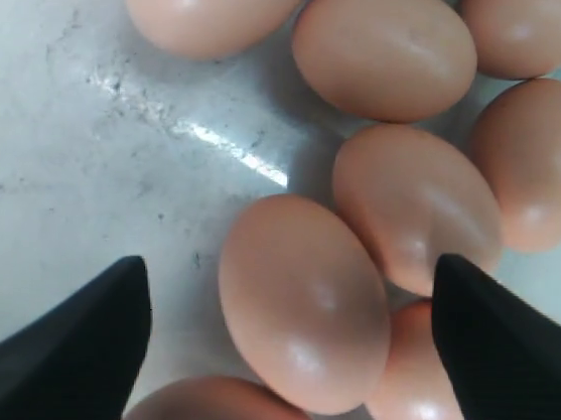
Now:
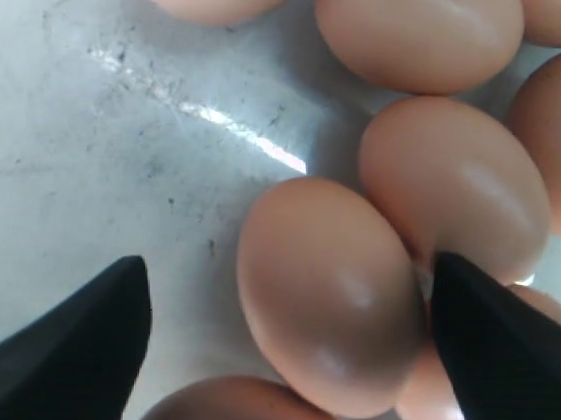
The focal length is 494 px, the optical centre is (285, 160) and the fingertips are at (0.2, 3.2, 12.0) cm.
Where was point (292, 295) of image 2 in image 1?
[270, 300]
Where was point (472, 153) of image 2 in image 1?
[433, 175]
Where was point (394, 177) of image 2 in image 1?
[362, 196]
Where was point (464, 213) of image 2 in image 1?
[426, 229]
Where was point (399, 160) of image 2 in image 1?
[367, 180]
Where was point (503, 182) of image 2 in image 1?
[459, 202]
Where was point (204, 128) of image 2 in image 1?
[192, 150]
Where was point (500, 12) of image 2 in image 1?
[453, 51]
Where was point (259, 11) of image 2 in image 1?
[241, 47]
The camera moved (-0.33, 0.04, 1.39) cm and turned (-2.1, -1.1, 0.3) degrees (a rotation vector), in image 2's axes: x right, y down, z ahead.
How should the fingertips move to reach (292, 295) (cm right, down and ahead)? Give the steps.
Match in image 1: (270, 300)
Lens distortion: small
Corrected for the turn = (270, 300) rotated by (2.1, 1.1, -0.3) degrees = (280, 281)
Disparity in y = 281 - 295 = -14 px
Pixels from centre = 281 - 160 = 121 px
Depth = (focal length · move down - pixels from centre · move ahead) / disparity = (494 · 0.04 - 121 · 1.39) / (-14) = (19.76 - 168.19) / (-14) = -148.43 / (-14) = 10.6 cm
Right of the camera = (x - centre x) · depth / focal length = (292 - 285) · 10.6 / 494 = 0.2 cm
Down from the camera = (y - centre y) · depth / focal length = (295 - 160) · 10.6 / 494 = 2.9 cm
Offset = (right, down, depth) - fingertips = (0.2, 2.9, 10.6) - (0.2, 3.2, 12.0) = (0.0, -0.3, -1.4) cm
Between the fingers? yes
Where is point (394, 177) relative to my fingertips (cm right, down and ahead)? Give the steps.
Match in image 1: (362, 196)
Lens distortion: small
Corrected for the turn = (362, 196) rotated by (2.1, 1.1, -0.3) degrees = (372, 177)
Disparity in x = 372 - 394 = -22 px
Pixels from centre = 372 - 285 = 87 px
Depth = (focal length · move right - pixels from centre · move ahead) / disparity = (494 · (-0.33) - 87 · 1.39) / (-22) = (-163.02 - 120.93) / (-22) = -283.95 / (-22) = 12.9 cm
Right of the camera = (x - centre x) · depth / focal length = (394 - 285) · 12.9 / 494 = 2.8 cm
Down from the camera = (y - centre y) · depth / focal length = (177 - 160) · 12.9 / 494 = 0.4 cm
Offset = (right, down, depth) - fingertips = (2.8, 0.4, 12.9) - (0.2, 3.2, 12.0) = (2.6, -2.8, 0.9) cm
Between the fingers? no
